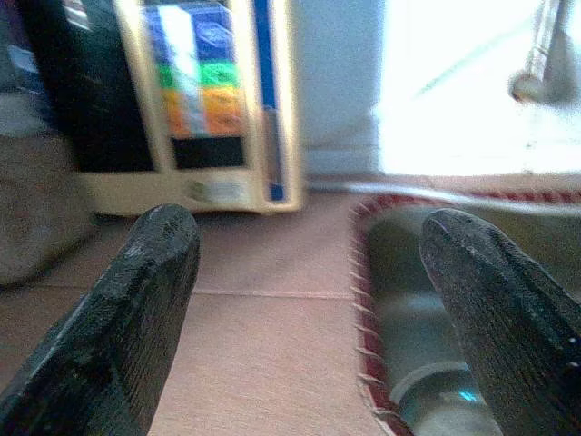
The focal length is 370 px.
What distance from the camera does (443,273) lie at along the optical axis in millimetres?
92

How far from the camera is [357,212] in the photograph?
0.405m

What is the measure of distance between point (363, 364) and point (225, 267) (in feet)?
0.480

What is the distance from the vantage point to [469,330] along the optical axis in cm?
8.1

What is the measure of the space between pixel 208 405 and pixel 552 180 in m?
0.484

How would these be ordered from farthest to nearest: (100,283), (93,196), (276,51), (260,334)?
(93,196), (276,51), (260,334), (100,283)

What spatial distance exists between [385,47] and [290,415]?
409 mm

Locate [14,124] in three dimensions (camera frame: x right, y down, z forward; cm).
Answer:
(-21.3, -7.2, 28.0)

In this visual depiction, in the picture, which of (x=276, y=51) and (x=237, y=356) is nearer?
(x=237, y=356)

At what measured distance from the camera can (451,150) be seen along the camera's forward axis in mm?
483

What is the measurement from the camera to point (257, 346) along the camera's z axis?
234 mm

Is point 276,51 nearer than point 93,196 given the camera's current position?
Yes

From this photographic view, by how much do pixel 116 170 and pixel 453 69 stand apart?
0.395m

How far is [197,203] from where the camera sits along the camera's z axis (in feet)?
1.176

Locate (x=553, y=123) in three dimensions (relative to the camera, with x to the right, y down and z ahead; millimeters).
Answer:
(326, -119, 458)

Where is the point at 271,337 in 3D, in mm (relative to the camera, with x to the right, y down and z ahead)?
(-14, 77, 240)

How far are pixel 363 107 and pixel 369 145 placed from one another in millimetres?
50

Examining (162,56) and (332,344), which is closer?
(332,344)

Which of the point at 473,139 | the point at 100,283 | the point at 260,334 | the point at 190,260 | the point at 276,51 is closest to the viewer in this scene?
the point at 100,283

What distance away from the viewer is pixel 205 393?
0.668 ft

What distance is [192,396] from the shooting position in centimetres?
20.2

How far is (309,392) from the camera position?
0.202m

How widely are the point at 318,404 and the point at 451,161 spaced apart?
1.297ft
